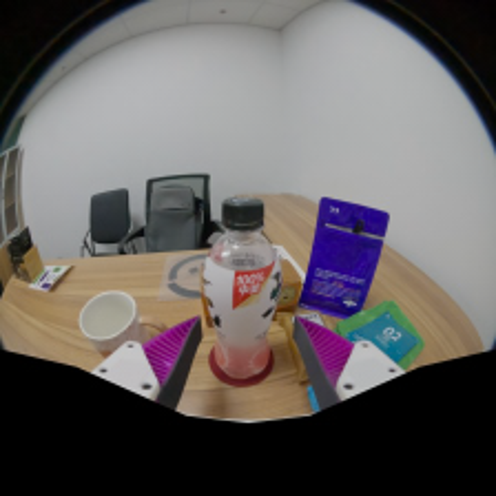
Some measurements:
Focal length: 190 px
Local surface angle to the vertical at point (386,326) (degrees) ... 82 deg
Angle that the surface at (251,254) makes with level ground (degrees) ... 51 deg
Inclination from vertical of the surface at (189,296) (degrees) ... 90 deg
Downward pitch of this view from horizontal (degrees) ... 26 deg
